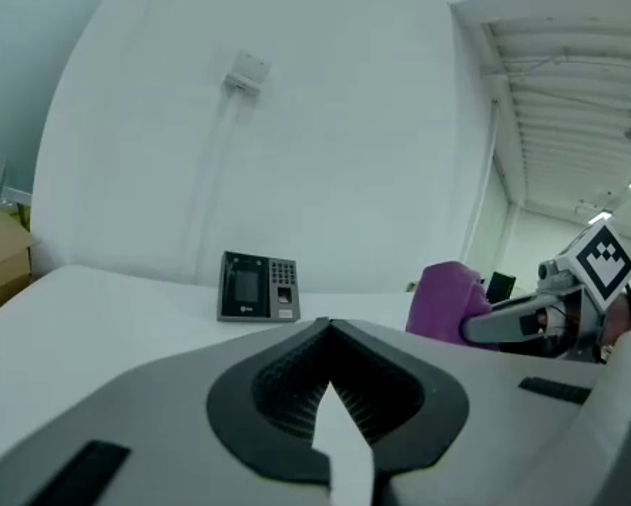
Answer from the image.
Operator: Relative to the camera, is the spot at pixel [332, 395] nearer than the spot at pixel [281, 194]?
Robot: yes
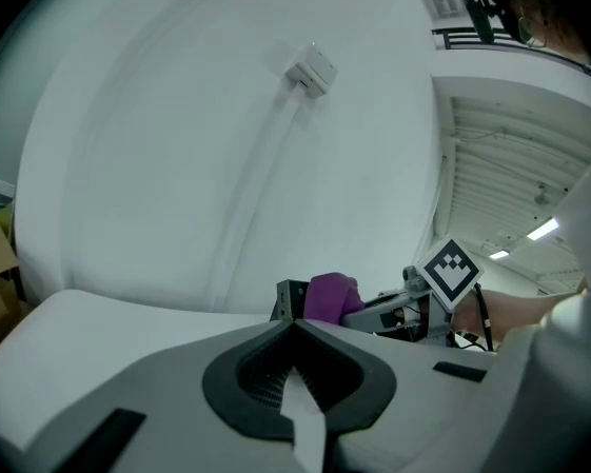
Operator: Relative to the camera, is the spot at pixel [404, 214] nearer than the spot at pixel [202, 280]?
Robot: no
